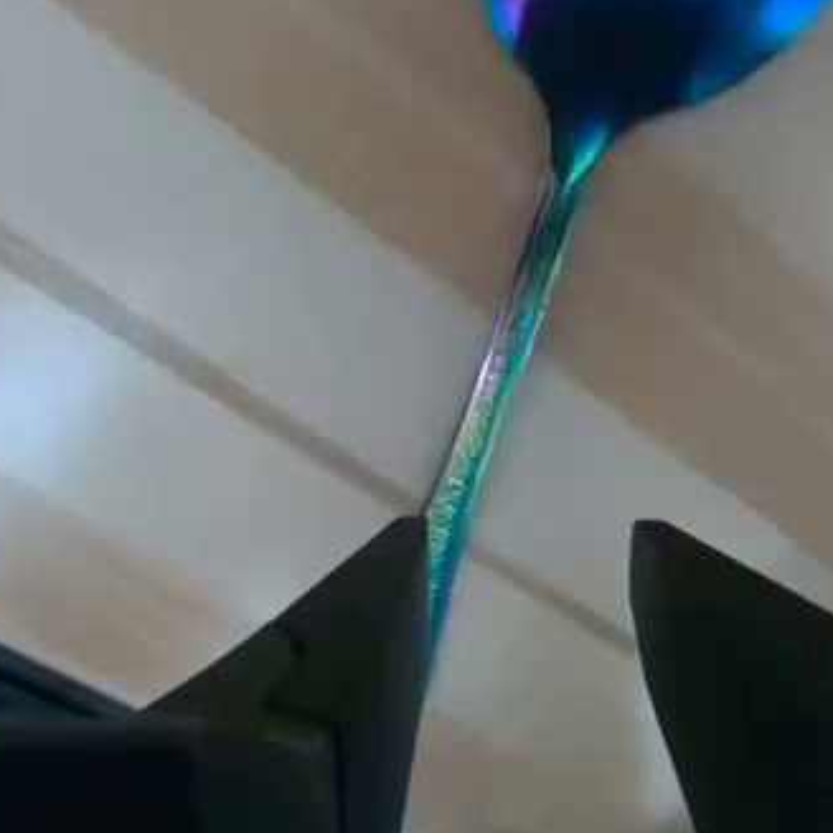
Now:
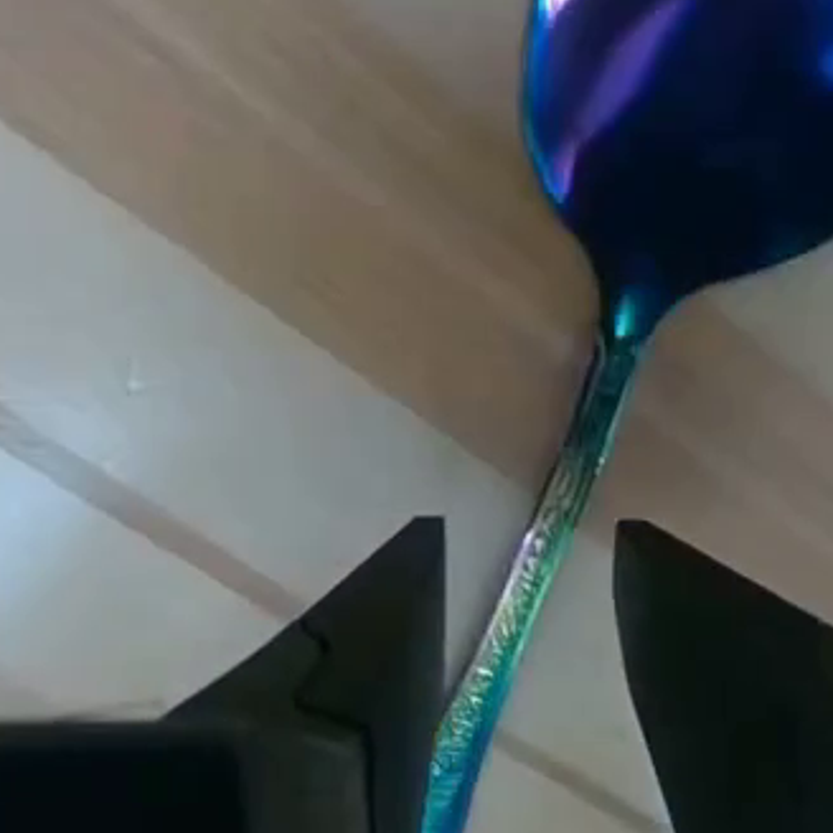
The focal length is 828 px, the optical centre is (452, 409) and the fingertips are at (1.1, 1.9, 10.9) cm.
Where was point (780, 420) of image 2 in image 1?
[711, 247]
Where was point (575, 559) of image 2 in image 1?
[533, 378]
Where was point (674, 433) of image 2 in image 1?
[618, 259]
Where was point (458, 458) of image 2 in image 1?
[427, 282]
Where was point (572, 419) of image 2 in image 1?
[525, 247]
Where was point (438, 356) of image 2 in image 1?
[408, 192]
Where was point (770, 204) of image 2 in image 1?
[694, 42]
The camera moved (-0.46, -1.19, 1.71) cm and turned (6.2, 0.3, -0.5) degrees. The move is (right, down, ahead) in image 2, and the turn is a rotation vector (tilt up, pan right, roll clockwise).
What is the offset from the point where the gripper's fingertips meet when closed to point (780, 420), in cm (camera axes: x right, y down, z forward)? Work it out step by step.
In image 1: (711, 247)
Lens distortion: small
Corrected for the turn = (711, 247) rotated by (-6.2, -0.3, 0.5) degrees = (703, 341)
Parallax in y = 341 - 420 = -79 px
Pixels from centre = 341 - 409 = -68 px
Depth = (focal length × move down - pixels from centre × move ahead) / parallax = (828 × (-1.19) - (-68) × 1.71) / (-79) = (-985.32 - (-116.28)) / (-79) = -869.04 / (-79) = 11.0 cm
Right of the camera = (x - centre x) × depth / focal length = (780 - 452) × 11.0 / 828 = 4.4 cm
Down from the camera = (y - centre y) × depth / focal length = (420 - 409) × 11.0 / 828 = 0.1 cm
Offset = (right, down, depth) - fingertips = (4.4, 0.1, 11.0) - (1.1, 1.9, 10.9) = (3.3, -1.8, 0.1) cm
Would closing now pinch that exact spot? maybe
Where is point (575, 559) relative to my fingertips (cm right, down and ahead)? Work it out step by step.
In image 1: (533, 378)
Lens distortion: small
Corrected for the turn = (533, 378) rotated by (-6.2, -0.3, 0.5) degrees = (529, 468)
Parallax in y = 468 - 559 = -91 px
Pixels from centre = 468 - 409 = 59 px
Depth = (focal length × move down - pixels from centre × move ahead) / parallax = (828 × (-1.19) - 59 × 1.71) / (-91) = (-985.32 - 100.89) / (-91) = -1086.21 / (-91) = 11.9 cm
Right of the camera = (x - centre x) × depth / focal length = (575 - 452) × 11.9 / 828 = 1.8 cm
Down from the camera = (y - centre y) × depth / focal length = (559 - 409) × 11.9 / 828 = 2.2 cm
Offset = (right, down, depth) - fingertips = (1.8, 2.2, 11.9) - (1.1, 1.9, 10.9) = (0.7, 0.3, 1.0) cm
Would closing now pinch that exact spot? maybe
